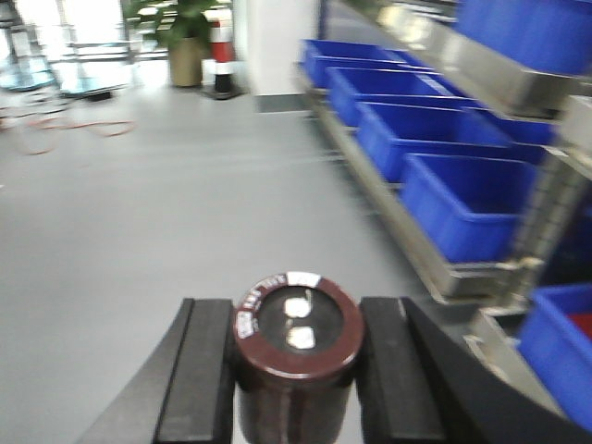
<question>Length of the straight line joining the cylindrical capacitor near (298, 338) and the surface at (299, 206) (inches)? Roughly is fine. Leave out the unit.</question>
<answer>78</answer>
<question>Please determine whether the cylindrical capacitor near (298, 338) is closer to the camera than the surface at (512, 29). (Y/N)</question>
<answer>Y.</answer>
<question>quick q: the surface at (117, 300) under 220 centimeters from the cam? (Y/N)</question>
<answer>Y.</answer>
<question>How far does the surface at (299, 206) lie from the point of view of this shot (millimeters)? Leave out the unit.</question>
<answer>2092</answer>
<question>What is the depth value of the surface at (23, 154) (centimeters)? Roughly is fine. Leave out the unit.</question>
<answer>242</answer>
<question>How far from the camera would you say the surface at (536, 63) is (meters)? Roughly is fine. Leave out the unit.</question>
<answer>1.01</answer>
